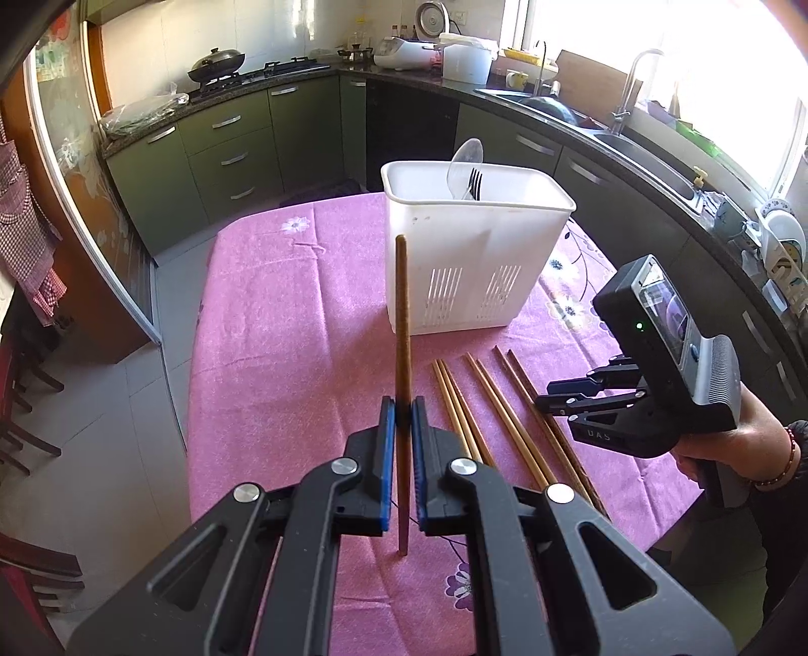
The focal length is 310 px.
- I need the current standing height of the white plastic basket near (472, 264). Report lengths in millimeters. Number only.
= 157
